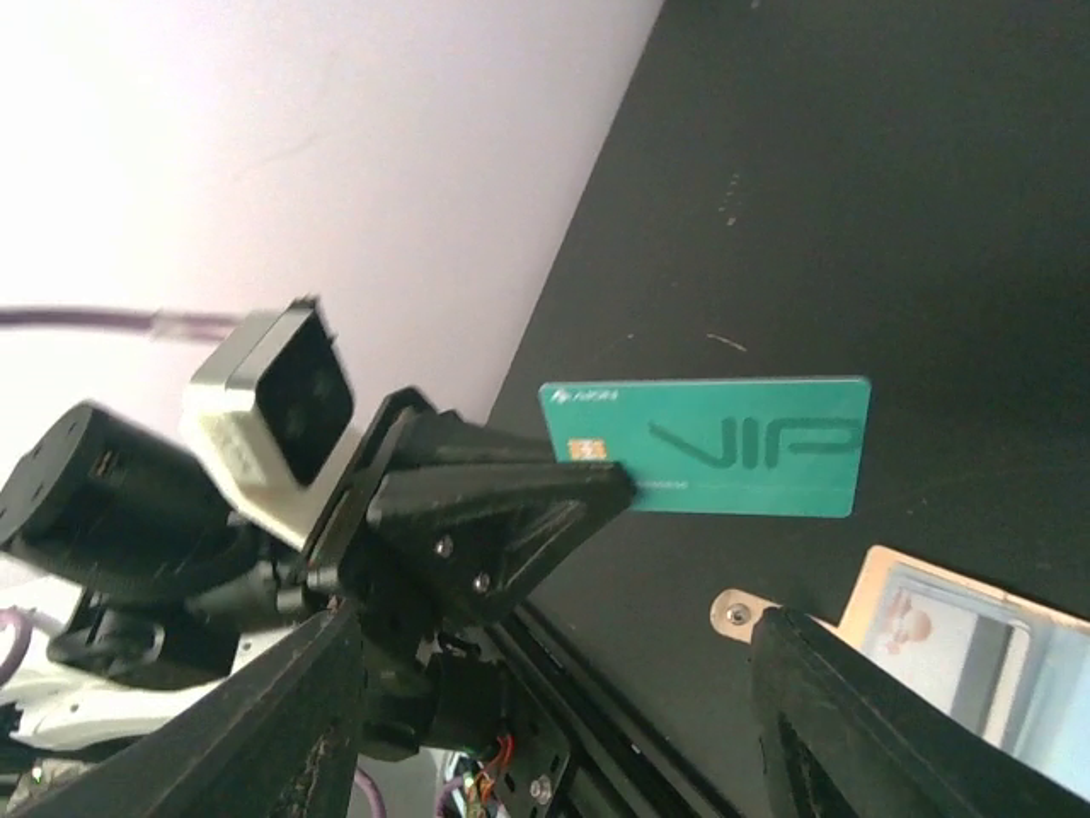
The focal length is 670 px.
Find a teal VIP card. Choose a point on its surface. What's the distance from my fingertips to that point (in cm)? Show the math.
Where the fingertips would meet: at (557, 643), depth ≈ 9.6 cm
Teal VIP card: at (705, 447), depth ≈ 18.8 cm
Ahead = object depth − fingertip depth = 18.8 − 9.6 = 9.2 cm
Right of the fingertips ≈ 4.5 cm
Down from the fingertips ≈ -2.3 cm
Straight-line distance = √(ahead² + right² + down²) = √(9.2² + 4.5² + (-2.3)²) = 10.5 cm
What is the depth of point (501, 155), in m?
0.751
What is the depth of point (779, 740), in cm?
8.4
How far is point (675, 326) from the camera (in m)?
0.490
